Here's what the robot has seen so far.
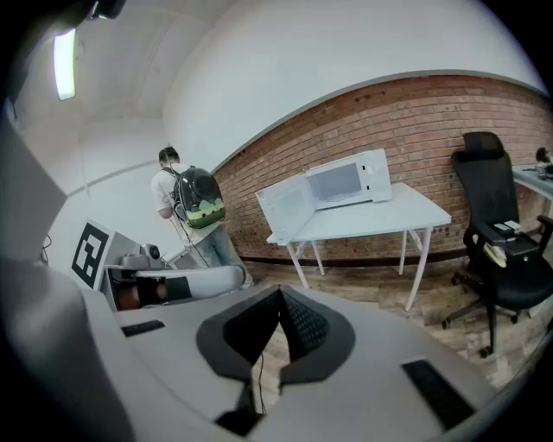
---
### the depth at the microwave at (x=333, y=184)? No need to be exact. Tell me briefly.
I'd say 68 centimeters.

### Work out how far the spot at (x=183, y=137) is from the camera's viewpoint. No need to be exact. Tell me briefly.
It's about 147 centimeters away.

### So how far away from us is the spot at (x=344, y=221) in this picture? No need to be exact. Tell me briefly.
Roughly 54 centimeters.

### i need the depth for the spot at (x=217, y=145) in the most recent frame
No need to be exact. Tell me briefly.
About 121 centimeters from the camera.

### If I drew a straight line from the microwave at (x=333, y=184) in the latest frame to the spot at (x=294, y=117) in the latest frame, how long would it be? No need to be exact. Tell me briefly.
The distance is about 66 centimeters.

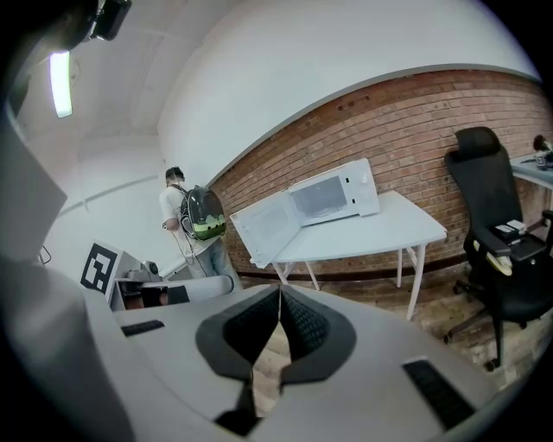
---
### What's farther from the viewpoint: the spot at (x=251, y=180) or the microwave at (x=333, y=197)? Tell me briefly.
The spot at (x=251, y=180), I'd say.

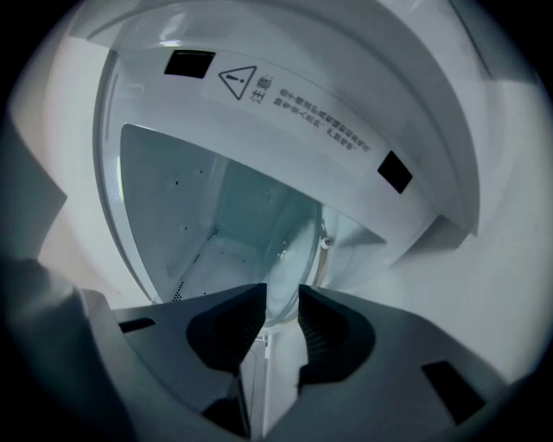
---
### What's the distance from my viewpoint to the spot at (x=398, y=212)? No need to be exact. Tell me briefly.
Around 6 centimeters.

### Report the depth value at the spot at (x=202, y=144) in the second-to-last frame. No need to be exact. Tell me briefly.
119 centimeters, roughly.

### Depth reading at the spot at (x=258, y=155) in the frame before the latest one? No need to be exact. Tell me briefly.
Approximately 108 centimeters.

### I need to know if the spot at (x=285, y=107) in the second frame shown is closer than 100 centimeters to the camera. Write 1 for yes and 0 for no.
1

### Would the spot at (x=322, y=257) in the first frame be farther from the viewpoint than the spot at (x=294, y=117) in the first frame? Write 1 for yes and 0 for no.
1

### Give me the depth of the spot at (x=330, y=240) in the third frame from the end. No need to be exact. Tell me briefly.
Maybe 116 centimeters.

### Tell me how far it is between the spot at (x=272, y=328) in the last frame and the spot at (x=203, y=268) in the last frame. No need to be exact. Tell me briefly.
Straight line: 20 centimeters.

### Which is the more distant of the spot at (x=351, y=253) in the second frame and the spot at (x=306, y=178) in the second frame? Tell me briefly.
Farther: the spot at (x=306, y=178) in the second frame

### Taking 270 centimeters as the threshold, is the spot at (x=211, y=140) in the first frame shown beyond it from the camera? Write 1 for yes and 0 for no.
0

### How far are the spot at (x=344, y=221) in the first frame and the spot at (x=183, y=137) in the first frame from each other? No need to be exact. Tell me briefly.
About 227 centimeters.

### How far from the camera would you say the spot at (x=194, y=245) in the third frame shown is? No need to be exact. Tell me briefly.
I'd say 25 centimeters.

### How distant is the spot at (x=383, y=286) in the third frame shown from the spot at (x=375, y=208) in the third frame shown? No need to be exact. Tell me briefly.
About 10 centimeters, straight-line.

